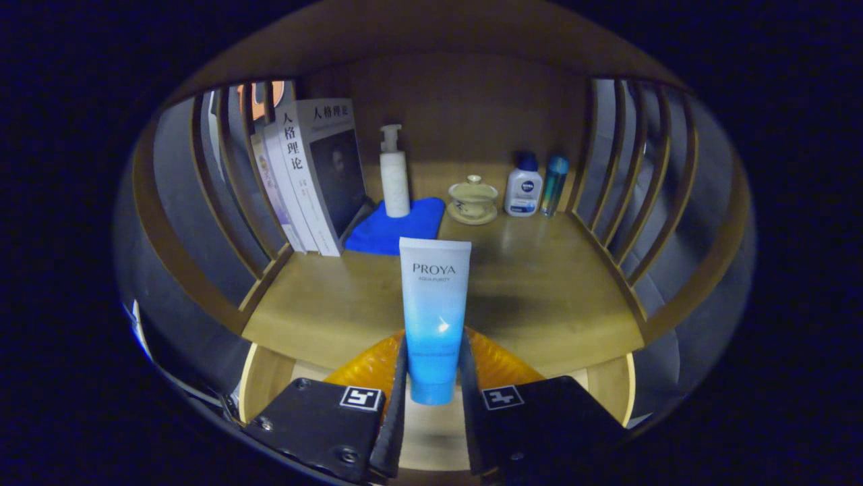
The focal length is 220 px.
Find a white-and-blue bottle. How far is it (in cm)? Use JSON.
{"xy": [524, 189], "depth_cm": 33.0}
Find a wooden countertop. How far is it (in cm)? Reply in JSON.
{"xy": [539, 297], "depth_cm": 23.0}
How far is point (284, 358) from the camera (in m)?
0.166
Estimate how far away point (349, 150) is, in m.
0.299
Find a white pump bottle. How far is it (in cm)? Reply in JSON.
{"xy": [394, 172], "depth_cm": 32.0}
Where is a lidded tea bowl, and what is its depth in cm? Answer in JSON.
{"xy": [473, 199], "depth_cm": 32.6}
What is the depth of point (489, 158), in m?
0.339
